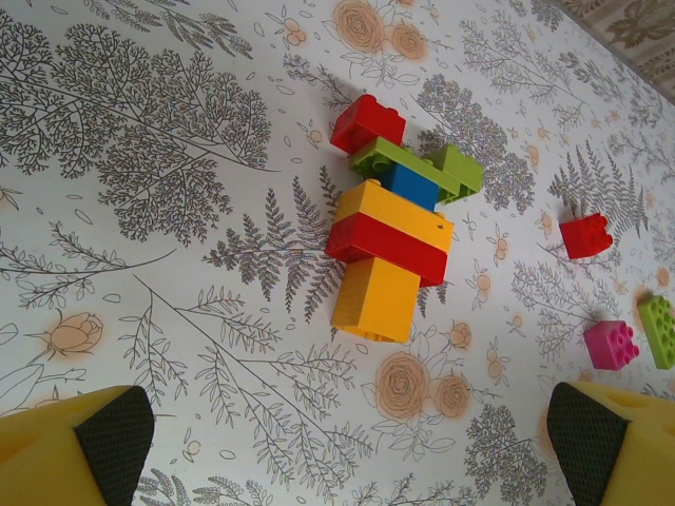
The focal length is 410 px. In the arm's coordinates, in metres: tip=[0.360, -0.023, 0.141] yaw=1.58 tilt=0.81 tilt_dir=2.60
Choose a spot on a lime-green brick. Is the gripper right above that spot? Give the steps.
Lime-green brick: pixel (448, 158)
Spot straight below the gripper: (223, 372)
Error right in the picture ≈ 0.123 m
Error up in the picture ≈ 0.125 m
Picture right, in the arm's axes = (cos(yaw), sin(yaw)) = (cos(1.58), sin(1.58)) = (-0.009, 1.000)
Picture up, in the arm's axes = (-sin(yaw), cos(yaw)) = (-1.000, -0.009)
Move = error right * picture right + error up * picture up = 0.123 * (-0.009, 1.000) + 0.125 * (-1.000, -0.009) = (-0.126, 0.122) m
Goal = tip + move = (0.360, -0.023) + (-0.126, 0.122) = (0.234, 0.099) m
Length of the move = sqrt((-0.126)^2 + 0.122^2) = 0.175 m
Lined up (within 0.02 m)? 0.175 >= 0.02, so no
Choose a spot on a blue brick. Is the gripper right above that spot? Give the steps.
Blue brick: pixel (399, 179)
Spot straight below the gripper: (223, 372)
Error right in the picture ≈ 0.086 m
Error up in the picture ≈ 0.104 m
Picture right, in the arm's axes = (cos(yaw), sin(yaw)) = (cos(1.58), sin(1.58)) = (-0.009, 1.000)
Picture up, in the arm's axes = (-sin(yaw), cos(yaw)) = (-1.000, -0.009)
Move = error right * picture right + error up * picture up = 0.086 * (-0.009, 1.000) + 0.104 * (-1.000, -0.009) = (-0.105, 0.085) m
Goal = tip + move = (0.360, -0.023) + (-0.105, 0.085) = (0.255, 0.062) m
Length of the move = sqrt((-0.105)^2 + 0.085^2) = 0.135 m
Lined up (within 0.02 m)? 0.135 >= 0.02, so no
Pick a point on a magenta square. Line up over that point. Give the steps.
Magenta square: pixel (613, 350)
Spot straight below the gripper: (223, 372)
Error right in the picture ≈ 0.302 m
Error up in the picture ≈ 0.005 m
Picture right, in the arm's axes = (cos(yaw), sin(yaw)) = (cos(1.58), sin(1.58)) = (-0.009, 1.000)
Picture up, in the arm's axes = (-sin(yaw), cos(yaw)) = (-1.000, -0.009)
Move = error right * picture right + error up * picture up = 0.302 * (-0.009, 1.000) + 0.005 * (-1.000, -0.009) = (-0.008, 0.302) m
Goal = tip + move = (0.360, -0.023) + (-0.008, 0.302) = (0.352, 0.279) m
Length of the move = sqrt((-0.008)^2 + 0.302^2) = 0.302 m
Lined up to begin with (within 0.02 m)? 0.302 >= 0.02, so no
